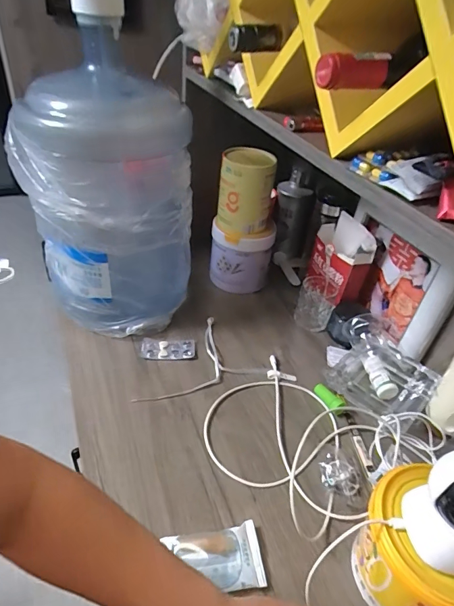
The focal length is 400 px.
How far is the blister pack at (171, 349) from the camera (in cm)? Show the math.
Edges: (140, 349), (196, 350)
True size: about 9.8 cm
Apparent size = sqrt((196 - 140)^2 + (350 - 349)^2) = 56 px
Distance from the camera = focal length * true size / apparent size = 400 * 9.8 / 56 = 70.0 cm
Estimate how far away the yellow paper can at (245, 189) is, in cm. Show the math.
Edges: (245, 146), (234, 242)
True size: about 18.5 cm
Apparent size = sqrt((245 - 234)^2 + (242 - 146)^2) = 97 px
Distance from the camera = focal length * true size / apparent size = 400 * 18.5 / 97 = 76.3 cm
